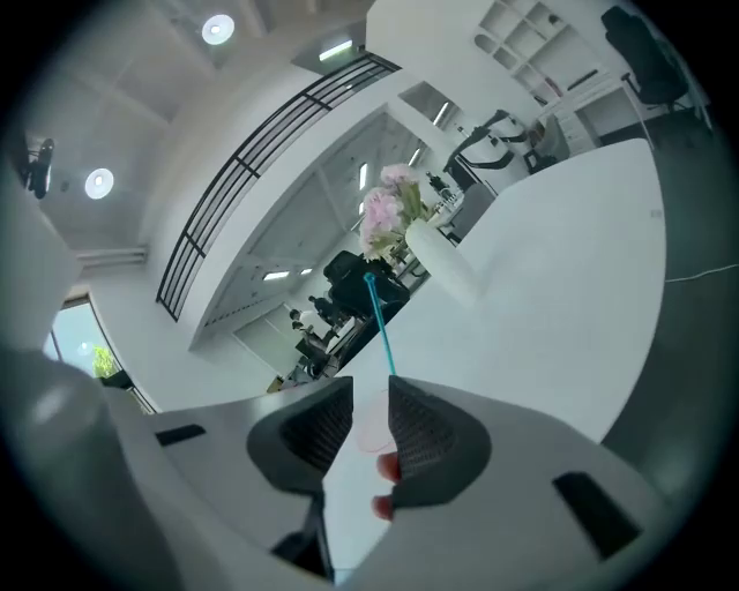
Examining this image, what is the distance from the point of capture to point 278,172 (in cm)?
185.1

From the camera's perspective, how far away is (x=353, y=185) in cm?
389.7

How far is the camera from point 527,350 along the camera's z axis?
156 millimetres

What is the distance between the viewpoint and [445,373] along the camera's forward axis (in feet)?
0.81

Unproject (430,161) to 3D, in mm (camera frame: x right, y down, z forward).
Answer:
(2012, -4335, 4824)

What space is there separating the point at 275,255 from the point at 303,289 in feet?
5.26

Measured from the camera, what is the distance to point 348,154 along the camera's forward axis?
105.44 inches

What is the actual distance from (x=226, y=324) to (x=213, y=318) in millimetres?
523

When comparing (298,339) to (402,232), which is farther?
(298,339)

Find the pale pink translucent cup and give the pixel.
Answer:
[372,424]

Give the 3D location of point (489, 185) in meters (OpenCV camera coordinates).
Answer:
(1.300, -1.157, 1.504)

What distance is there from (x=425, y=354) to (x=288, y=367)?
15.105 ft

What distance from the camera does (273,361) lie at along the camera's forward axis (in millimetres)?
3727

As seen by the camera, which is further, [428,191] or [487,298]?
[428,191]

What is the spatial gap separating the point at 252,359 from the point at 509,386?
4.35m

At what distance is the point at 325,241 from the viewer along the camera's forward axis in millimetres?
5156

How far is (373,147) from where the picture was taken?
3055mm

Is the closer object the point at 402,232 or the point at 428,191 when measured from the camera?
the point at 402,232

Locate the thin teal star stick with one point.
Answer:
(380,327)
